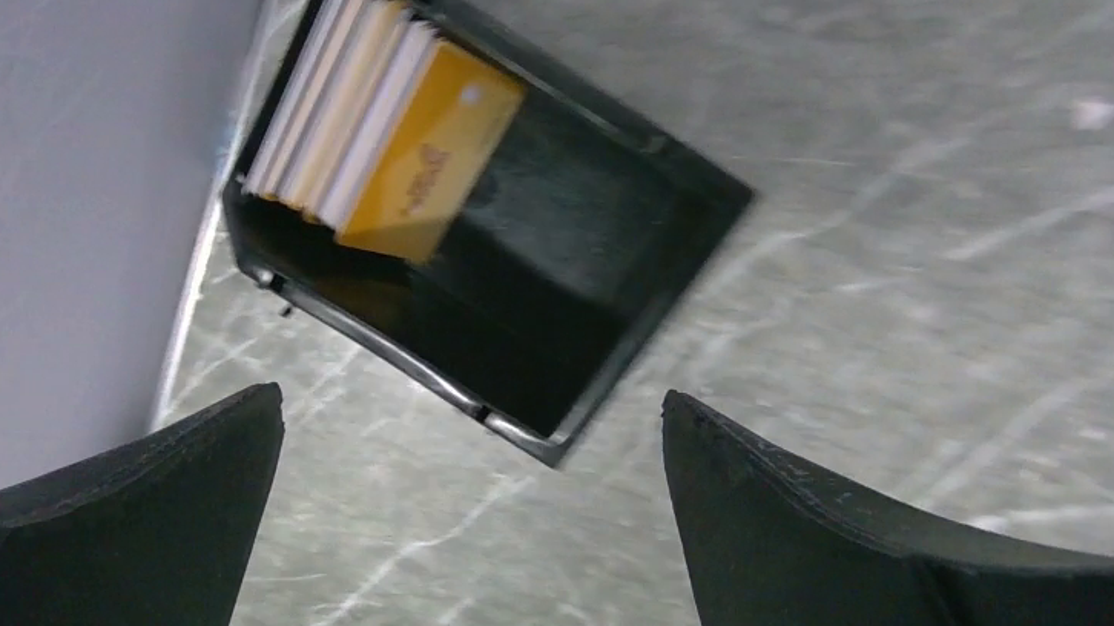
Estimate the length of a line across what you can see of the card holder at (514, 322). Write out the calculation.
Actual size ≈ 11.9 cm
Edge pixels: (368, 349), (552, 60)
Apparent size = √((552 - 368)² + (349 - 60)²) = 343 px
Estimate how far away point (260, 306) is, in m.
0.33
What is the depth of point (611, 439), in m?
0.32
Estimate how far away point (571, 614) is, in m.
0.35
